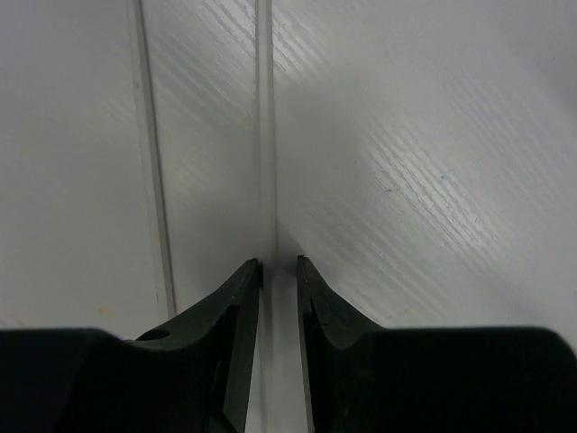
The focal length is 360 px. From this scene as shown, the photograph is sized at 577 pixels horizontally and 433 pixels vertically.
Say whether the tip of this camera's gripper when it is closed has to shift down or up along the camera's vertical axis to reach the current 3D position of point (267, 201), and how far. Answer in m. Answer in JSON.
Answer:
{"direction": "up", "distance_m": 0.026}

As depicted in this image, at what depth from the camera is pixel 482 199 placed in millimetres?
141

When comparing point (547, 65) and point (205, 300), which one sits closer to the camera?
point (205, 300)

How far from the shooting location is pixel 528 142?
13.4 centimetres

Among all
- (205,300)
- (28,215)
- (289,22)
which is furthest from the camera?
(28,215)

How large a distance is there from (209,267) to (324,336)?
0.092 m

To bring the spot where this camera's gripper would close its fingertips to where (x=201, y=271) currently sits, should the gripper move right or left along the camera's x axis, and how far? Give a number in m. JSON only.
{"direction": "left", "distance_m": 0.033}

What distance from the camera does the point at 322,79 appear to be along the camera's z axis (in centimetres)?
12.8

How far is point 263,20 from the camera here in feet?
0.401

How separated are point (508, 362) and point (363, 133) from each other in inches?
4.41

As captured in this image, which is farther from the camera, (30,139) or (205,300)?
(30,139)

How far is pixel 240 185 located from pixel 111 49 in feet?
0.218

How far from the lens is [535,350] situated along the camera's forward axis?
0.106ft

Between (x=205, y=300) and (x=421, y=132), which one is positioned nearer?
(x=205, y=300)

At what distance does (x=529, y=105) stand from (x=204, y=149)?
123mm

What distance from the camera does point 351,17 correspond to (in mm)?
122

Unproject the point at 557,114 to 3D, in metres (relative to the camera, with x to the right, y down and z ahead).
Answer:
(0.100, -0.039, 0.131)

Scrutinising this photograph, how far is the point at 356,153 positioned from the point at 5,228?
14.7 centimetres

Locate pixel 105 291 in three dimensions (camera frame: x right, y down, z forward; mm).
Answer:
(-81, 32, 156)

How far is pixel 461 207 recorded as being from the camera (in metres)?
0.143

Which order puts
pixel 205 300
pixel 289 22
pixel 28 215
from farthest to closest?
pixel 28 215 > pixel 289 22 > pixel 205 300

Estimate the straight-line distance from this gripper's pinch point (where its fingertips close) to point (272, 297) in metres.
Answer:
0.016

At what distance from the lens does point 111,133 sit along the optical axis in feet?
0.441

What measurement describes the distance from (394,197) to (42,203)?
142mm

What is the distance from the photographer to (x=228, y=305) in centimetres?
9.2

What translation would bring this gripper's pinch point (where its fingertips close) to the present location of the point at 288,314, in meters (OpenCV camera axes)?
(0.005, 0.023, 0.009)

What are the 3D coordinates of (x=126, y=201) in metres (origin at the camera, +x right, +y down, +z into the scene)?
(-0.066, -0.007, 0.143)
